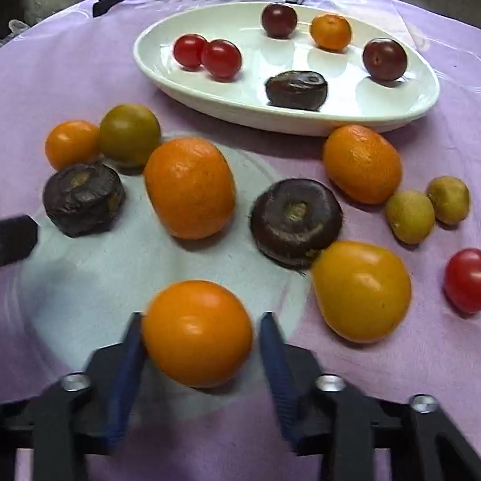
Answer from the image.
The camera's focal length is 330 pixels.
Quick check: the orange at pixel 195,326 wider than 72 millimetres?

No

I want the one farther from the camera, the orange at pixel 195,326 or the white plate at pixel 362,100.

The white plate

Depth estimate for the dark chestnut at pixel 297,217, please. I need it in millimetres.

137 millimetres

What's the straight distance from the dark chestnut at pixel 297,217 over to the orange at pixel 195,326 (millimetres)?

69 millimetres

